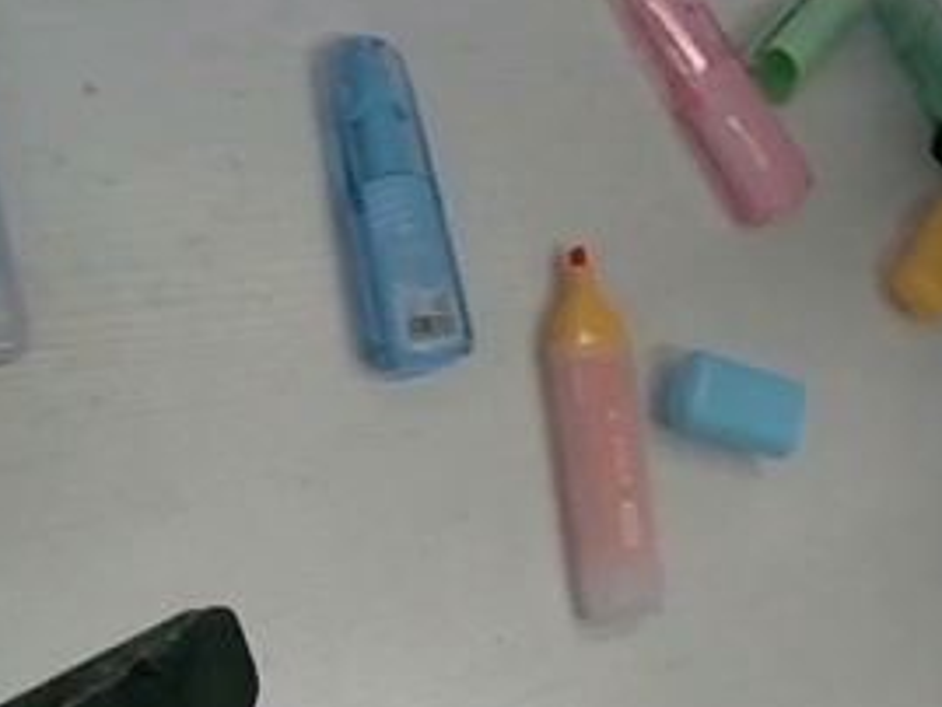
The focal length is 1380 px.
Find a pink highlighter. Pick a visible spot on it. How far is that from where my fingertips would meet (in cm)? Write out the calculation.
Where the fingertips would meet: pixel (617, 647), depth: about 14.9 cm
Pink highlighter: pixel (702, 82), depth: about 39.8 cm
Forward = object depth - fingertip depth = 39.8 - 14.9 = 24.9 cm
Right of the fingertips: about 1.5 cm
Down from the fingertips: about -13.5 cm
Total distance = sqrt(forward^2 + right^2 + down^2) = sqrt(24.9^2 + 1.5^2 + (-13.5)^2) = 28.4 cm
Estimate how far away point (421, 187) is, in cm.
34.8
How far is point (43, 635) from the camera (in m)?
0.308
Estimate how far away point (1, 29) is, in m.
0.307
